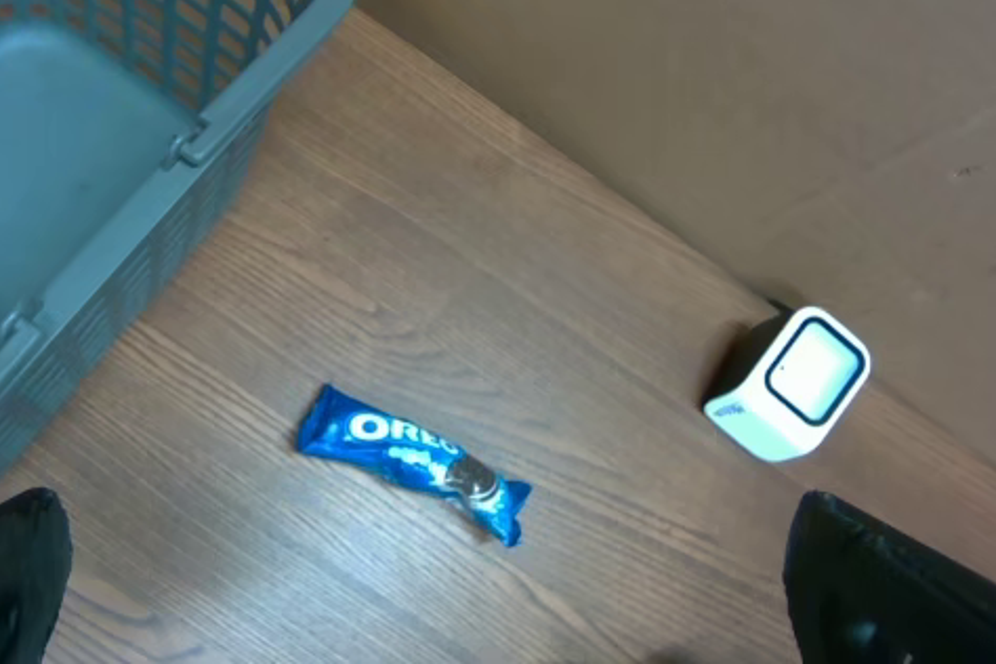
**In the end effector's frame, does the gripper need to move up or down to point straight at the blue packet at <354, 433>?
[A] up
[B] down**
B

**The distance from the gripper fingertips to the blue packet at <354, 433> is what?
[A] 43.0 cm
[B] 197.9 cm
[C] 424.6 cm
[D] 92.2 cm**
A

